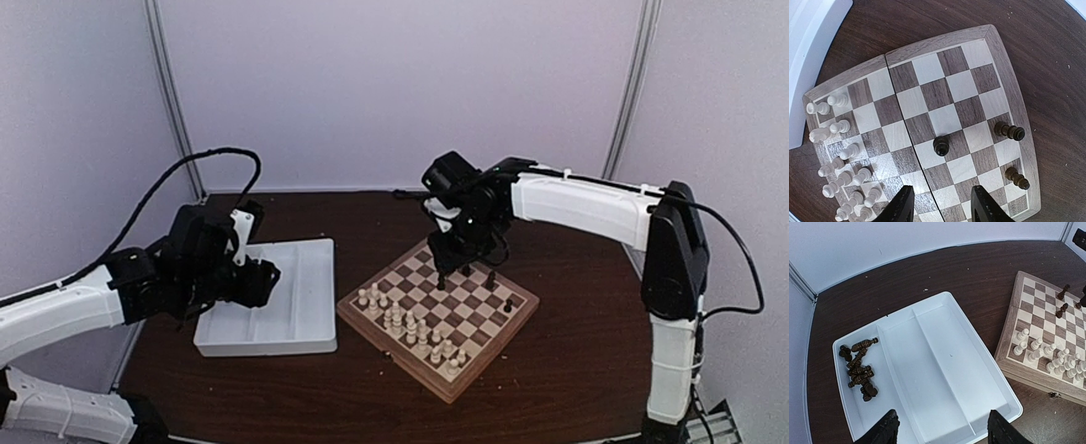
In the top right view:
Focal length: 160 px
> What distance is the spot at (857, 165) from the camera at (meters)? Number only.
0.170
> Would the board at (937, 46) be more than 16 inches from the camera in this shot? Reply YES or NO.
NO.
